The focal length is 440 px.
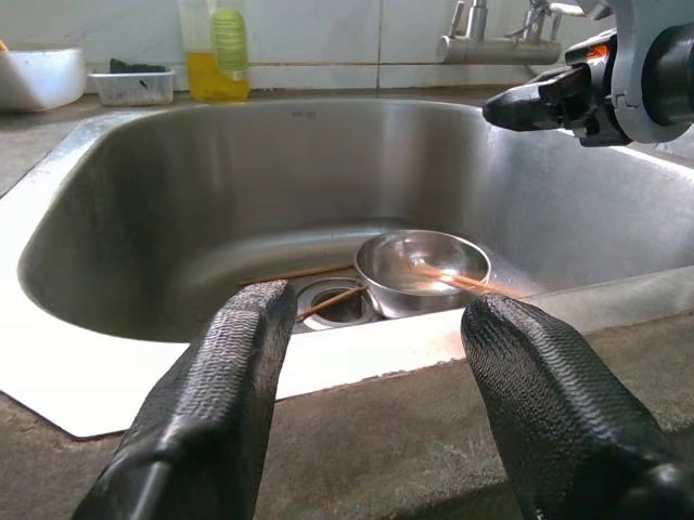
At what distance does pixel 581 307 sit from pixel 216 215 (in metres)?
0.45

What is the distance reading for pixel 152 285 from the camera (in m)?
0.43

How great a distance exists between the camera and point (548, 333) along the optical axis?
75 mm

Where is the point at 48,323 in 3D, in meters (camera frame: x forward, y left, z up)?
(0.148, 0.103, -0.022)

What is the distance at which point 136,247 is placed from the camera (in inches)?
15.64

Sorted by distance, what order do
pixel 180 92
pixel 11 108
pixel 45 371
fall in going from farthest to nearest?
pixel 180 92
pixel 11 108
pixel 45 371

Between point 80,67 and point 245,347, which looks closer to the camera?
point 245,347

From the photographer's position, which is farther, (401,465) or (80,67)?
(80,67)

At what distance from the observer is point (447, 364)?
0.457ft

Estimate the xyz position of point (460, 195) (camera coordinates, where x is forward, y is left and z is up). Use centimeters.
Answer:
(56.5, -13.8, 8.1)

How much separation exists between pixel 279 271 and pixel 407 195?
200mm

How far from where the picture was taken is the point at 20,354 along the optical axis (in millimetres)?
133

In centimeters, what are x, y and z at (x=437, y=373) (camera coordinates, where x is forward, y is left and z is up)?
(13.6, -2.6, -3.5)

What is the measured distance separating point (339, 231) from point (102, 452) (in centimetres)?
51.6

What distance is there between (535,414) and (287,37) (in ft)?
1.90

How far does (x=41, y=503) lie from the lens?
0.10 metres

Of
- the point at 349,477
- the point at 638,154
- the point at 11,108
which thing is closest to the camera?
the point at 349,477

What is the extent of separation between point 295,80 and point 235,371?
57.4cm

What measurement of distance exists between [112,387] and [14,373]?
0.03 meters

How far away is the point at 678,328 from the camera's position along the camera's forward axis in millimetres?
158

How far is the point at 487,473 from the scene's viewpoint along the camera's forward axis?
10.7 cm

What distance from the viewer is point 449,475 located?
0.11 m

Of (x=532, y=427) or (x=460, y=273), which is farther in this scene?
(x=460, y=273)
